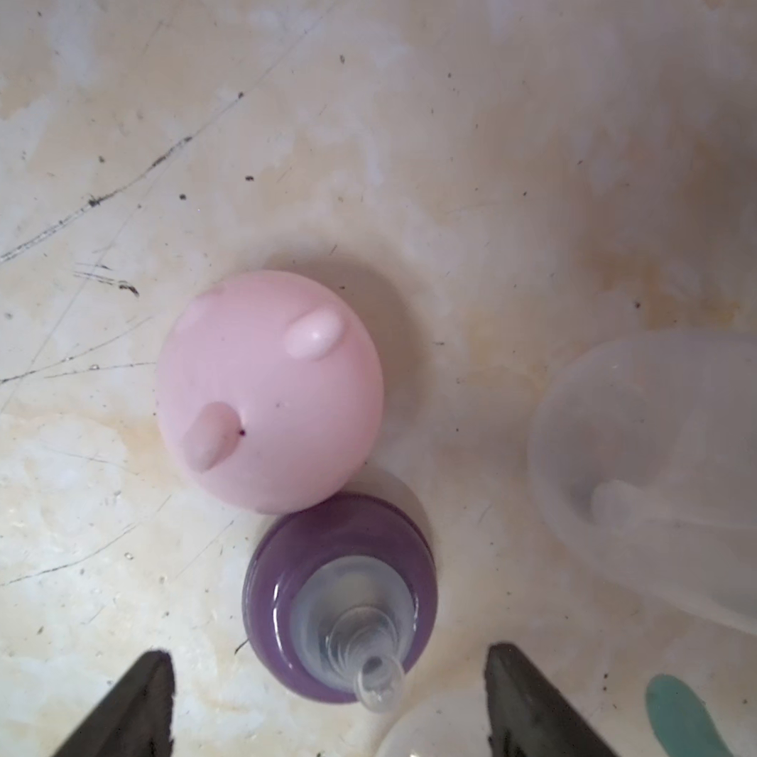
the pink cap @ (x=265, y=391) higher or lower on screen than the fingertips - Higher.
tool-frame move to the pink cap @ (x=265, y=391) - Left: 15mm / up: 43mm / forward: 41mm.
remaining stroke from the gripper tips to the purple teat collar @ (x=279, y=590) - 50mm.
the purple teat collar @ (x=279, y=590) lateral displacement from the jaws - Left: 15mm.
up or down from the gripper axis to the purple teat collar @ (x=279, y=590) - Down.
